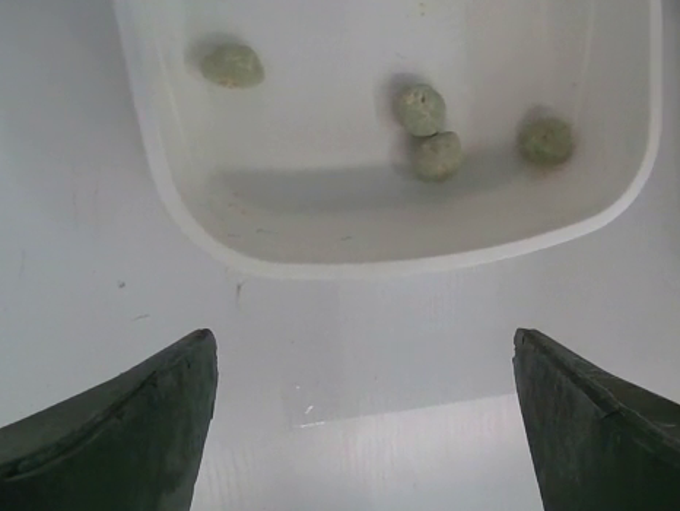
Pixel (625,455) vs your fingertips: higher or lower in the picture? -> lower
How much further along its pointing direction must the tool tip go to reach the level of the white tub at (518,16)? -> 28.1 cm
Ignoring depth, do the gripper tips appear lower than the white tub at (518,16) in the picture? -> yes
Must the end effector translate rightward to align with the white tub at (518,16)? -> yes
